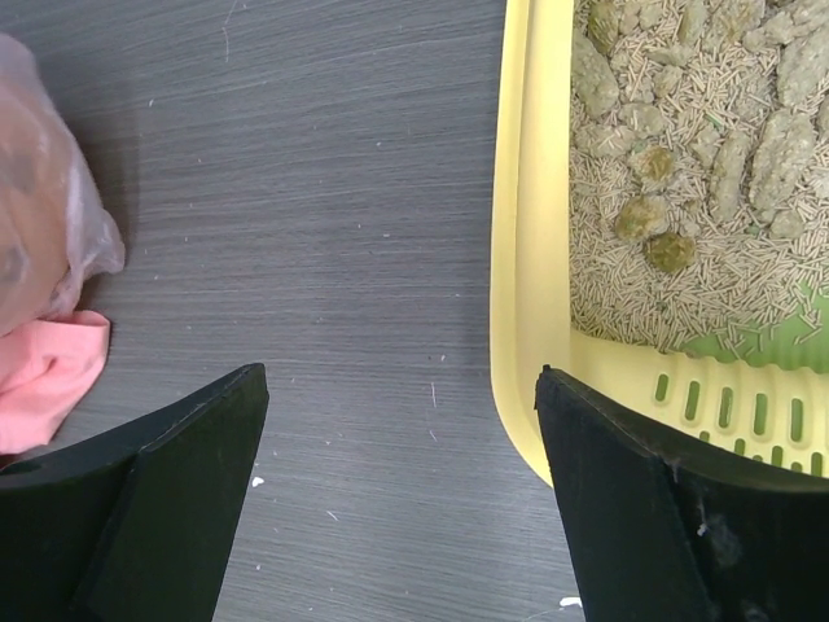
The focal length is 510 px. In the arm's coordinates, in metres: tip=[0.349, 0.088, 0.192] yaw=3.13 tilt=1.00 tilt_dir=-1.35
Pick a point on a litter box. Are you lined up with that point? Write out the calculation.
Litter box: pixel (760, 411)
Spot straight below the gripper: (501, 368)
Offset right in the image ≈ 0.115 m
Offset up in the image ≈ -0.016 m
Image right, in the arm's axes = (cos(yaw), sin(yaw)) = (cos(3.13), sin(3.13)) = (-1.000, 0.012)
Image up, in the arm's axes = (-sin(yaw), cos(yaw)) = (-0.012, -1.000)
Move = offset right × image right + offset up × image up = 0.115 × (-1.000, 0.012) + (-0.016) × (-0.012, -1.000) = (-0.115, 0.017) m
Goal = tip + move = (0.349, 0.088) + (-0.115, 0.017) = (0.234, 0.105) m
Length of the move = √((-0.115)² + 0.017²) = 0.116 m
Lined up (within 0.02 m)? 0.116 ≥ 0.02, so no
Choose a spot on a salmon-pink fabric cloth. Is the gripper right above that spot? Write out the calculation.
Salmon-pink fabric cloth: pixel (53, 362)
Spot straight below the gripper: (501, 368)
Offset right in the image ≈ -0.383 m
Offset up in the image ≈ 0.004 m
Image right, in the arm's axes = (cos(yaw), sin(yaw)) = (cos(3.13), sin(3.13)) = (-1.000, 0.012)
Image up, in the arm's axes = (-sin(yaw), cos(yaw)) = (-0.012, -1.000)
Move = offset right × image right + offset up × image up = -0.383 × (-1.000, 0.012) + 0.004 × (-0.012, -1.000) = (0.383, -0.009) m
Goal = tip + move = (0.349, 0.088) + (0.383, -0.009) = (0.732, 0.079) m
Length of the move = √(0.383² + (-0.009)²) = 0.383 m
Lined up (within 0.02 m)? 0.383 ≥ 0.02, so no
